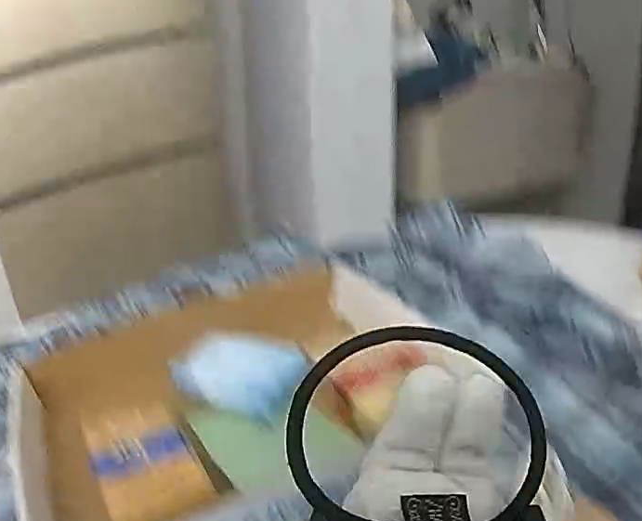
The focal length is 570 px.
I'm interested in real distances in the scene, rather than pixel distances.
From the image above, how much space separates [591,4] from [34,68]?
1887mm

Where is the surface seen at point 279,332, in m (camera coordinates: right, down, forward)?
(-0.031, 0.051, 0.415)

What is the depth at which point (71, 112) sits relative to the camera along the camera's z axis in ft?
3.430

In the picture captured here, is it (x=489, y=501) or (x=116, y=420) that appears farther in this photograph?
(x=116, y=420)

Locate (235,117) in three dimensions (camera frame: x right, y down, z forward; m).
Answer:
(-0.279, -0.457, 1.770)

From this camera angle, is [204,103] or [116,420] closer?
[116,420]

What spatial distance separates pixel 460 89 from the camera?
5.023 feet

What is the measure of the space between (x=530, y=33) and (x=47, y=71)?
69.35 inches

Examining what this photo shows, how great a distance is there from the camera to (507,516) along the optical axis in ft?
0.312

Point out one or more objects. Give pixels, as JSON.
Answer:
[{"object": "hair tie", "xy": [428, 490]}]

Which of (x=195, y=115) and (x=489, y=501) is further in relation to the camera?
(x=195, y=115)

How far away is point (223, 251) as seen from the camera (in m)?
1.306

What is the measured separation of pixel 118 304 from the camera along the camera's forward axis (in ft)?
1.527

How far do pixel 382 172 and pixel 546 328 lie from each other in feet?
4.040

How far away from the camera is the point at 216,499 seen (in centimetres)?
25.3

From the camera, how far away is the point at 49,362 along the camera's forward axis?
34.3 cm

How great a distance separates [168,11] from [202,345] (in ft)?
3.106

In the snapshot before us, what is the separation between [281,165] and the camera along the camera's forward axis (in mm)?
1626
